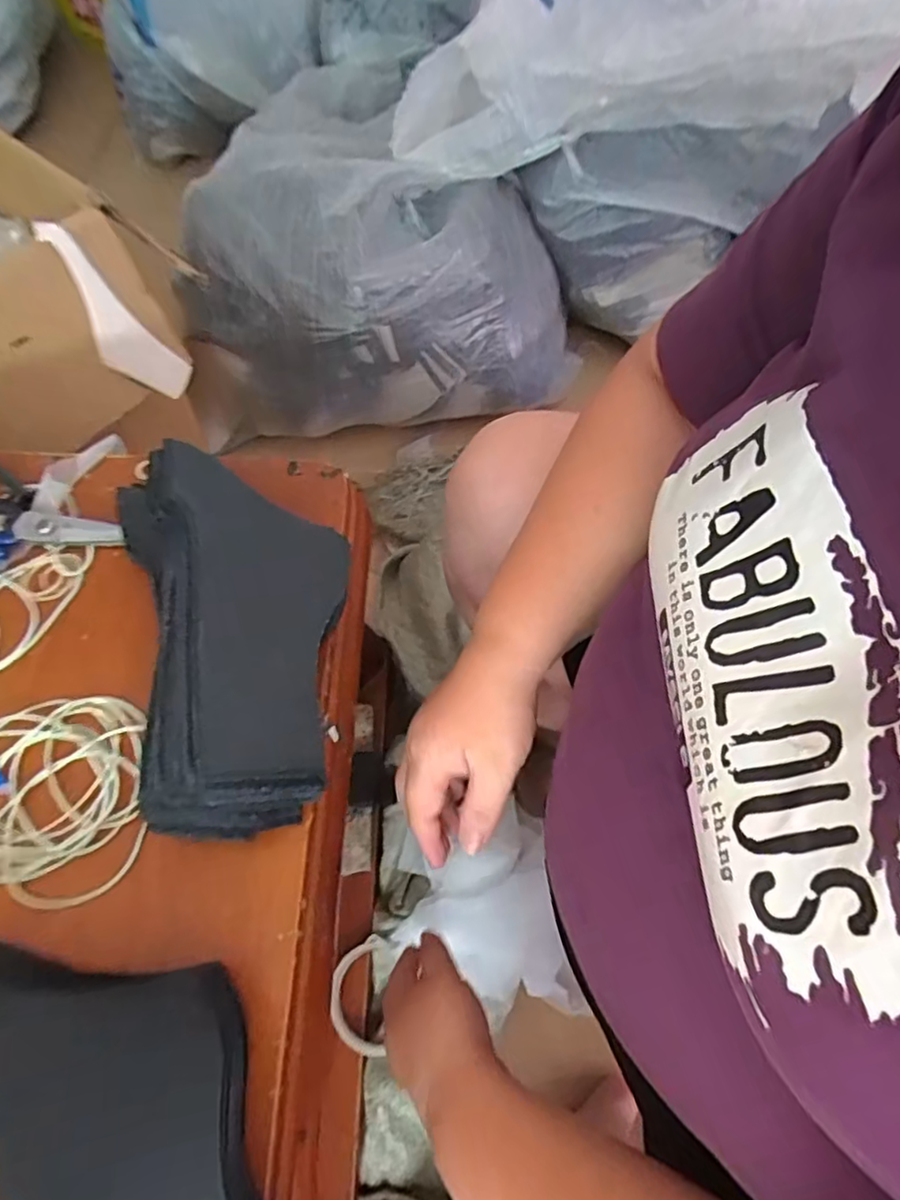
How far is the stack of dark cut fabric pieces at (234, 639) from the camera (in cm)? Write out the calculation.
Endpoints: (186, 443), (216, 838)
Actual size ≈ 23.2 cm
Apparent size = √((216 − 186)² + (838 − 443)²) = 396 px
Focal length ≈ 630 px
Distance from the camera = focal length × actual size ÷ apparent size = 630 × 23.2 ÷ 396 = 36.9 cm
